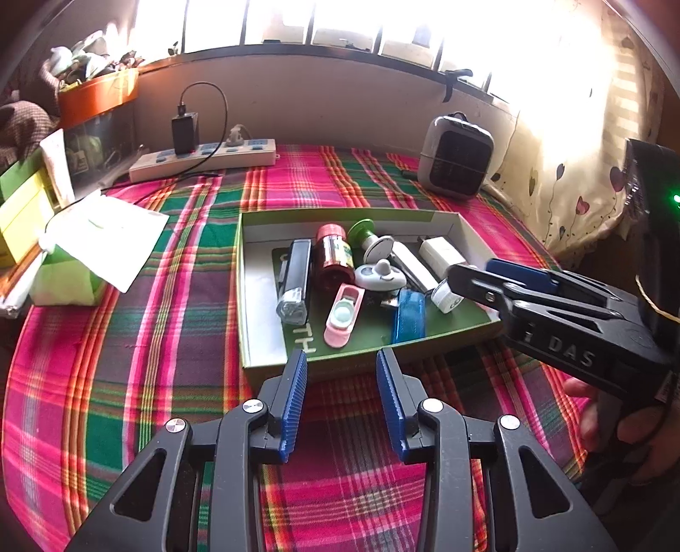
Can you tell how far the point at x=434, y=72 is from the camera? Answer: 16 in
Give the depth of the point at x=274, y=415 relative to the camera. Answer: 3 in
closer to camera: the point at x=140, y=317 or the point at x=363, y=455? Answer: the point at x=363, y=455
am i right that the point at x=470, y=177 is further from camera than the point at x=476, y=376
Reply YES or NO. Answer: YES
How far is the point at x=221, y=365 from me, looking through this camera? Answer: 6 in
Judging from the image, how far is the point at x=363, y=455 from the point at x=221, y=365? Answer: 4 in
